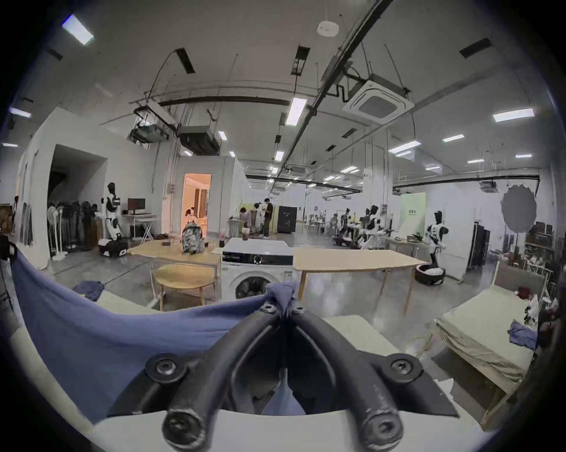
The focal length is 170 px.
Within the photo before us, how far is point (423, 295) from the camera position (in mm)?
2189

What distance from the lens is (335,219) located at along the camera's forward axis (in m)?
6.964

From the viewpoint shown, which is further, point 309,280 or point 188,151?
point 188,151

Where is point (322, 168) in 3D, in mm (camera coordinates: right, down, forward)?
(1934, -2801, 7701)

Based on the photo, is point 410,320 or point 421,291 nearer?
point 410,320

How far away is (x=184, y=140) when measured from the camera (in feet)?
14.143

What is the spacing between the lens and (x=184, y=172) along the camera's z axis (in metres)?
5.555

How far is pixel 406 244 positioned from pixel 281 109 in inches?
242.50

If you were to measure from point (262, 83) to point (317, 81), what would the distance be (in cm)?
132.9

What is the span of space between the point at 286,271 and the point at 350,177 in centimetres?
742.6

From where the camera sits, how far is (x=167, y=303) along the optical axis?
153.8cm

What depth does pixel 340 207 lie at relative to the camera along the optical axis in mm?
7011

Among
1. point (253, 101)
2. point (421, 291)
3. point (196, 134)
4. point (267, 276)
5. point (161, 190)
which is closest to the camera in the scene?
point (267, 276)

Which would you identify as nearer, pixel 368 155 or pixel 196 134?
pixel 196 134

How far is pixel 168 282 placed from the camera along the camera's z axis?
1.323 metres

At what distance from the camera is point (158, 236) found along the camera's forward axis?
14.523 feet

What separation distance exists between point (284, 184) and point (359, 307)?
6564mm

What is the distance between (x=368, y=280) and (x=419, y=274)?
1.207 metres

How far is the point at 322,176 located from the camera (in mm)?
7806

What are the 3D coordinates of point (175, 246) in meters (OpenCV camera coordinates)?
(-1.134, 0.220, 1.539)

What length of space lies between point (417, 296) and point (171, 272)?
12.299 feet

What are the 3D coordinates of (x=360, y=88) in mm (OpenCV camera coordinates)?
(1237, -2203, 1883)

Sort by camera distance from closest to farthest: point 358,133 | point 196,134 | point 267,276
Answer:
point 267,276, point 196,134, point 358,133
